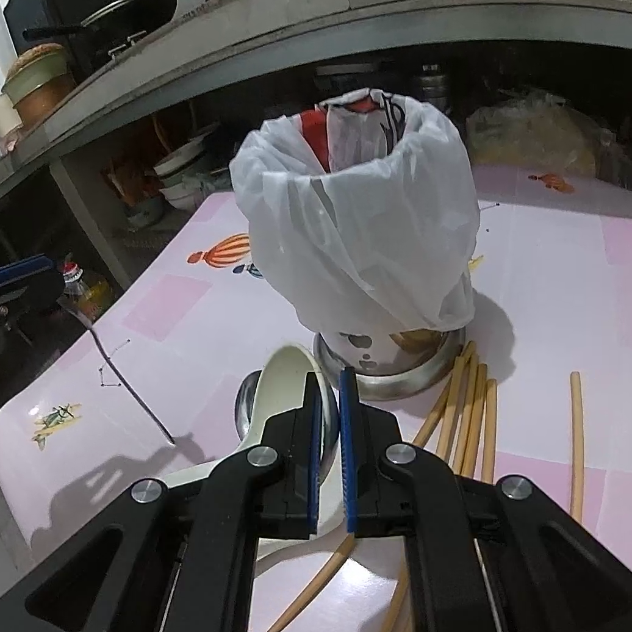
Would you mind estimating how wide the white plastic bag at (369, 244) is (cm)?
Probably around 12.1 cm.

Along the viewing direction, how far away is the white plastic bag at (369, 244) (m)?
Somewhere near 0.166 m.

